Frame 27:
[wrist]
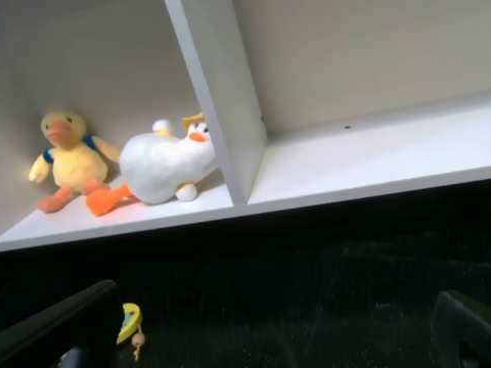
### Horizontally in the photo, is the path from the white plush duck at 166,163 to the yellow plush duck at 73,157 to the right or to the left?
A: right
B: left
B

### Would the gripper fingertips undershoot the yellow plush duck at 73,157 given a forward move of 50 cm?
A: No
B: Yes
A

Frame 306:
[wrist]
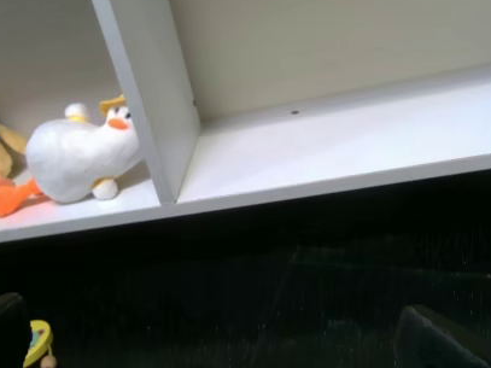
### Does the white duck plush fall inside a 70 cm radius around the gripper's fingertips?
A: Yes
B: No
A

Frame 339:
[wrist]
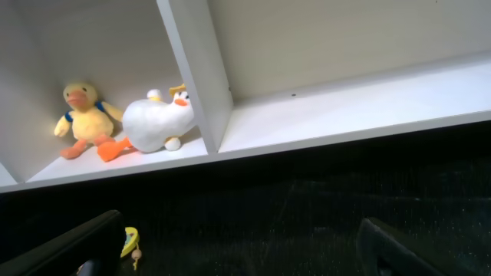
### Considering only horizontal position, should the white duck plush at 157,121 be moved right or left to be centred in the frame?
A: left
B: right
B

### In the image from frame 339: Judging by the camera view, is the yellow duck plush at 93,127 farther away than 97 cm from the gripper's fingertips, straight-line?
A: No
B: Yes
A

